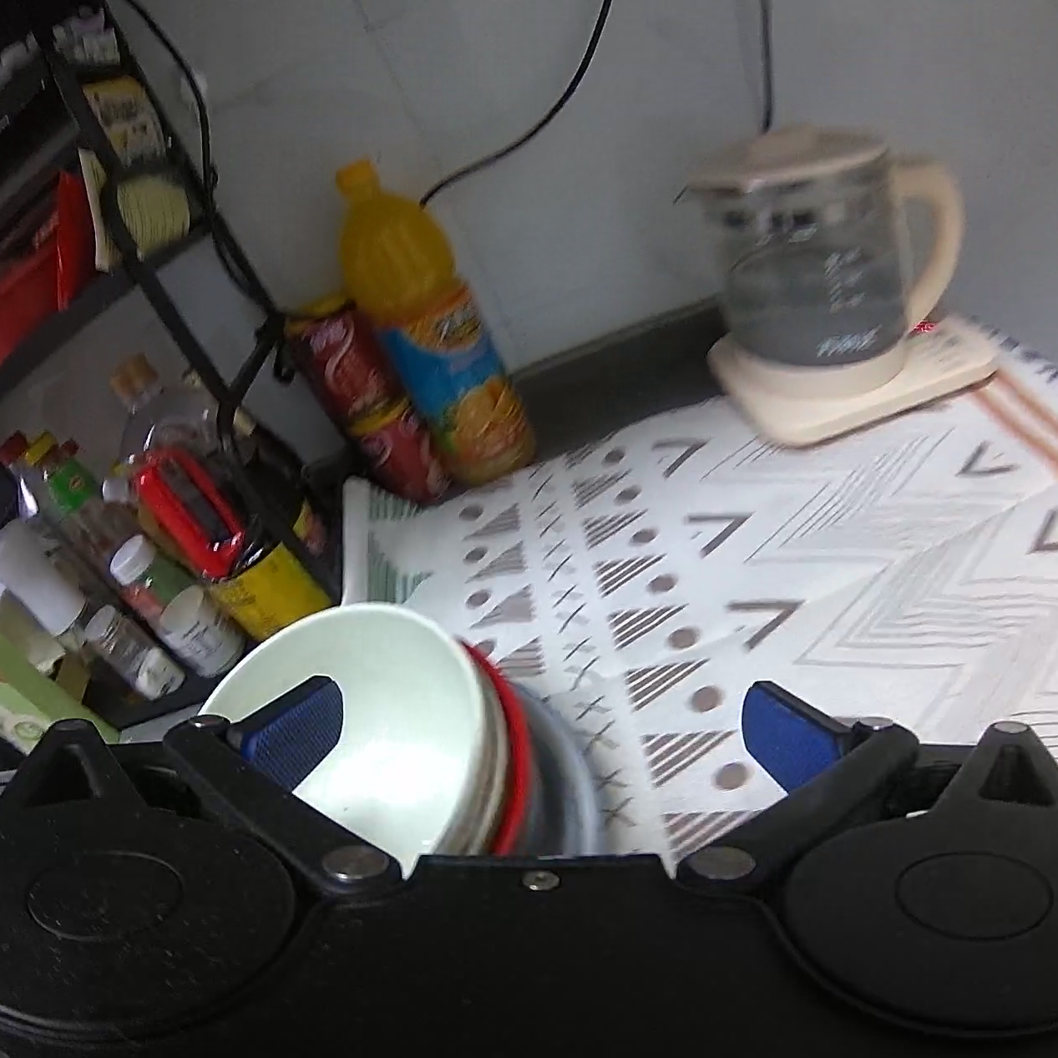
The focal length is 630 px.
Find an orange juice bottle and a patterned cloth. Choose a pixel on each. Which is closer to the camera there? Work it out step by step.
Orange juice bottle: pixel (404, 282), depth: about 41.8 cm
Patterned cloth: pixel (979, 558), depth: about 30.5 cm
Compare the depths: 30.5 < 41.8
Closer: patterned cloth
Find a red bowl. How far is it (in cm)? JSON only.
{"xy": [520, 784], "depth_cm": 21.3}
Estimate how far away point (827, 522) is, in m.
0.371
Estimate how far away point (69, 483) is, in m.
0.402
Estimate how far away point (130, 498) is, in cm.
40.6
